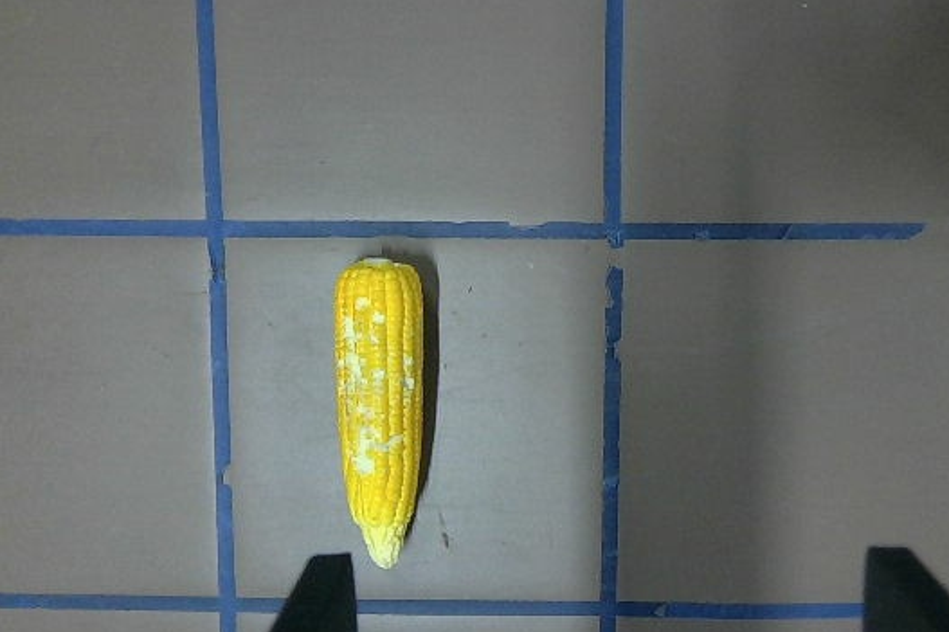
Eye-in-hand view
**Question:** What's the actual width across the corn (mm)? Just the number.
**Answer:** 46

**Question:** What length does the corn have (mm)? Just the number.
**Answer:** 185

